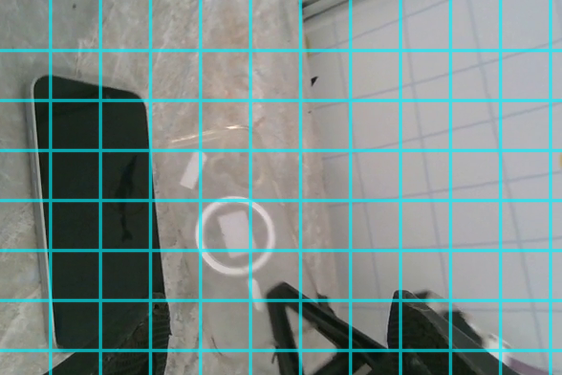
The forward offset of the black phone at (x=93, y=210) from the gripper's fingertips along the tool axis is 0.11 metres.
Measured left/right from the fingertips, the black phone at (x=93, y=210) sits 0.10 metres to the left.
